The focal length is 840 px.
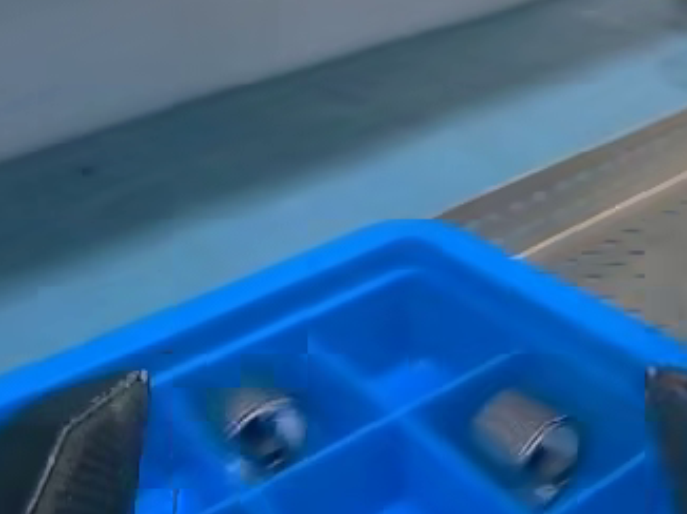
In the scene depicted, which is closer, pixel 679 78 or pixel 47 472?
pixel 47 472

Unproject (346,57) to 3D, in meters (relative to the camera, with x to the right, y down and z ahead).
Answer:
(0.002, -0.157, 0.669)

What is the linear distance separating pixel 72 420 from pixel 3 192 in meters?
0.492

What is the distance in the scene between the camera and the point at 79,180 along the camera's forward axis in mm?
535

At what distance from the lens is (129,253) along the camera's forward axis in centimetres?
44.2

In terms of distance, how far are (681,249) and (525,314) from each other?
164 mm

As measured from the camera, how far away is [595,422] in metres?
0.248

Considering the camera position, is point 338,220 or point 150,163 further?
point 150,163

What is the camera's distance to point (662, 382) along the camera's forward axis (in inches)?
3.93

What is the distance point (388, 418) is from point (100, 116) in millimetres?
387

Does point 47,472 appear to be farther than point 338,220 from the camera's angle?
No

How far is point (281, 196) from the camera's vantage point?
0.482 meters

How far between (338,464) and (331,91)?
1.376ft

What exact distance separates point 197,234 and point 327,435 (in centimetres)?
20.2

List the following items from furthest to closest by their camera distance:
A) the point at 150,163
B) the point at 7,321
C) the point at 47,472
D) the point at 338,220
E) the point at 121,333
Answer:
the point at 150,163 > the point at 338,220 > the point at 7,321 > the point at 121,333 > the point at 47,472

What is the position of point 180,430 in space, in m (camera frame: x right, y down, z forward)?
(-0.053, 0.057, 0.264)

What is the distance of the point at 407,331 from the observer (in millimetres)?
307

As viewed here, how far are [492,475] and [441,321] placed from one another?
0.218 feet

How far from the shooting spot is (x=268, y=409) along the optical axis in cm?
26.8

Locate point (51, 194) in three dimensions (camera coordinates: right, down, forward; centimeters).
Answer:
(-18.5, -3.9, 52.1)

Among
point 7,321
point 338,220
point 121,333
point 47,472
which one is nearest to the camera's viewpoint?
point 47,472

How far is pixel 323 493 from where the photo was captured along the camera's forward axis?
24.2cm

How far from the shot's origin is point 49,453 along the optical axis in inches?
2.95
